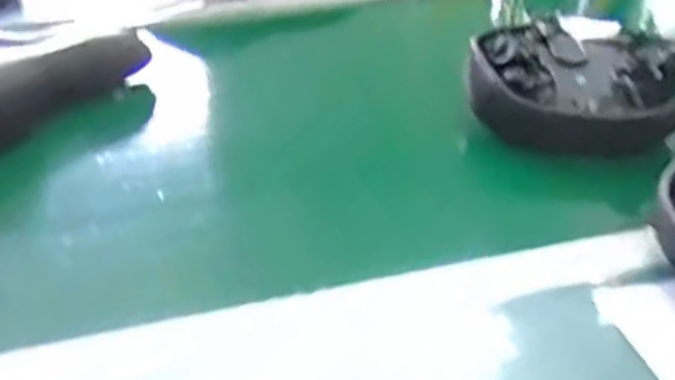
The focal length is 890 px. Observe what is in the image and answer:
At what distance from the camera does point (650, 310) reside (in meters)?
0.574

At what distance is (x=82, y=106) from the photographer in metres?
0.830

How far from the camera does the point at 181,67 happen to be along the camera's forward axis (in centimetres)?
117.1

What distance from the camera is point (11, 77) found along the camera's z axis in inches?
29.98

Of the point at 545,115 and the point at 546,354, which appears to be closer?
the point at 546,354

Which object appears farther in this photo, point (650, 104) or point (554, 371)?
point (650, 104)

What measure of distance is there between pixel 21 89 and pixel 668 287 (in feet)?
1.784

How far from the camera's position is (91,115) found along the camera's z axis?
842 millimetres

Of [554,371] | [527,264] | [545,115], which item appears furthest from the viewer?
[545,115]

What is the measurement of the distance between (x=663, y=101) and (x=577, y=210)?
16.8cm

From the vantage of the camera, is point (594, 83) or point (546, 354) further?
point (594, 83)

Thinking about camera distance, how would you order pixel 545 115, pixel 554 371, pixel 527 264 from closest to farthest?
pixel 554 371 < pixel 527 264 < pixel 545 115

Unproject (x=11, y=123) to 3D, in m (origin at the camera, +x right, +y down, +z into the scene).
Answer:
(-0.286, -0.058, 0.780)

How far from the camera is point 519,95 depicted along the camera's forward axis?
73.9 cm

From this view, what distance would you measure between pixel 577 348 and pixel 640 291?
0.267ft

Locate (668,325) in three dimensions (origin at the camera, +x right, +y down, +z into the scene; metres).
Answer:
(0.208, 0.085, 0.563)

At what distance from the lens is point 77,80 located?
81.7 cm

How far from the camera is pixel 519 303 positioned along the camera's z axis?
1.830 feet

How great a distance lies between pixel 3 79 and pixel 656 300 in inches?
21.53

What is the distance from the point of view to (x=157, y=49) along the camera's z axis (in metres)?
1.135

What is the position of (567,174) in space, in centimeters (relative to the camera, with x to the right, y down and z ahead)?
(20.7, -1.4, 80.8)

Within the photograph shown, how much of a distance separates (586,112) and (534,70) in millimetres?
55

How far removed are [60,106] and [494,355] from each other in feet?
1.566
